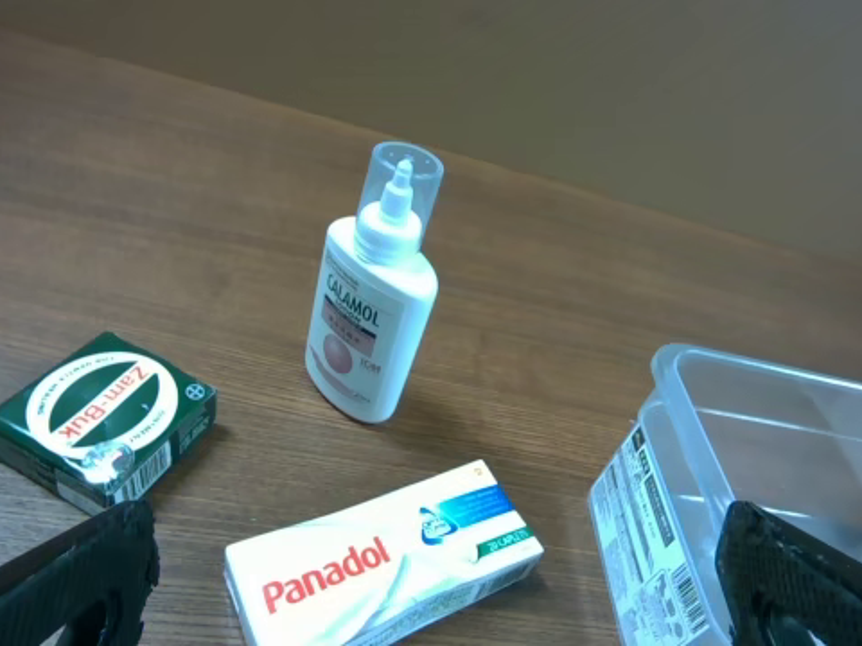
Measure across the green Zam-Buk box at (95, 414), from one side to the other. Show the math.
Physical size ~ 6.5 cm
Opposite edges: (52, 369), (156, 478)
Apparent size = sqrt((156 - 52)**2 + (478 - 369)**2) = 151 px
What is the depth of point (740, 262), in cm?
60.7
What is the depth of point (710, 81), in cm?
55.6
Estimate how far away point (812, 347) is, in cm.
51.3
